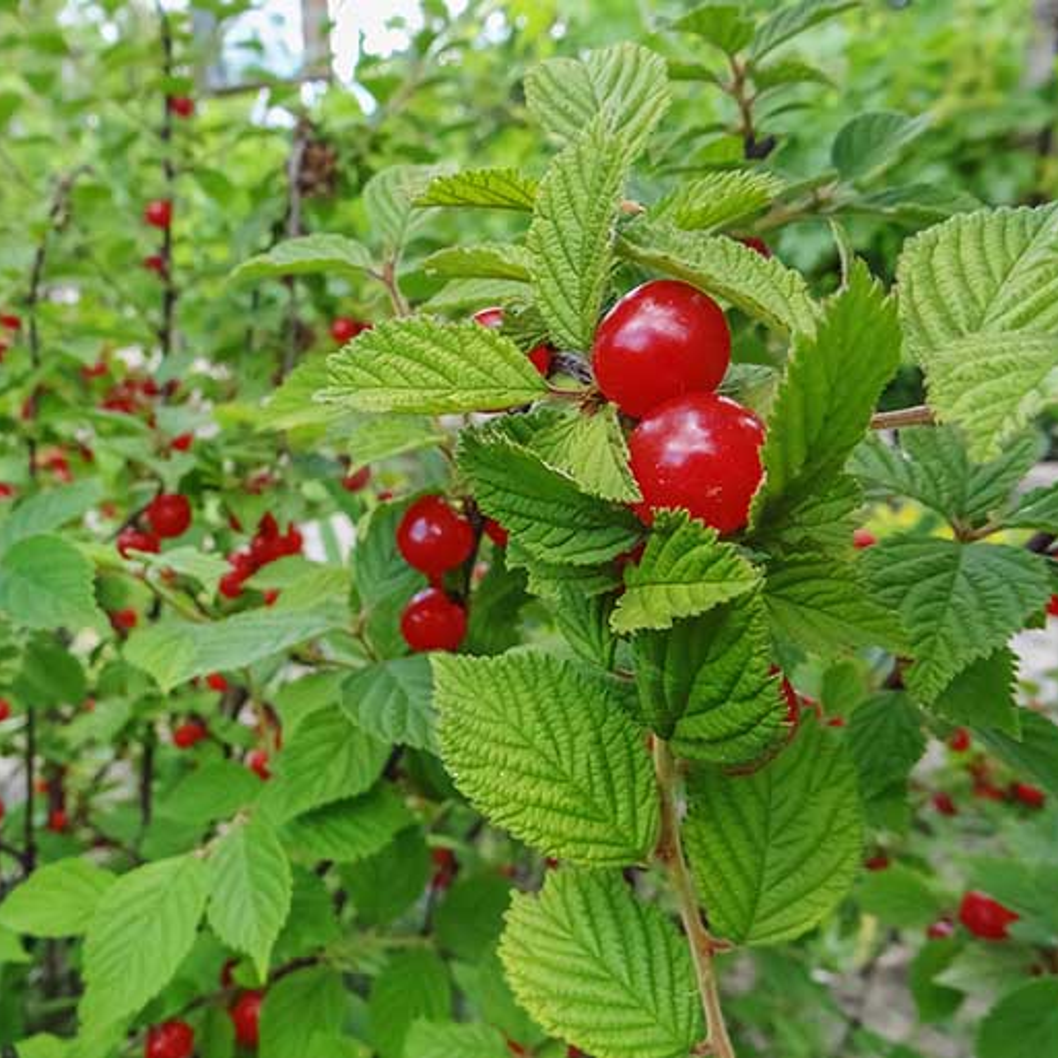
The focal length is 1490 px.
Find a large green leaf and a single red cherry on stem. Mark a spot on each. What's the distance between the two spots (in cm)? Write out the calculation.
Large green leaf: at (776, 840), depth ≈ 17.3 cm
Single red cherry on stem: at (698, 460), depth ≈ 14.4 cm
Difference in the image plane ≈ 4.5 cm
Depth difference = 17.3 - 14.4 = 2.9 cm
Distance = √(difference in the image plane² + depth difference²) = √(4.5² + 2.9²) = 5.4 cm
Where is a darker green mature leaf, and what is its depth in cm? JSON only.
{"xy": [828, 397], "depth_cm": 13.5}
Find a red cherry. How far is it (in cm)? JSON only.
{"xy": [660, 347], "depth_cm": 14.9}
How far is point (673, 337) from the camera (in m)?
0.15
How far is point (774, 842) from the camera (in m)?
0.17
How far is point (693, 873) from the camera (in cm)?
17.1
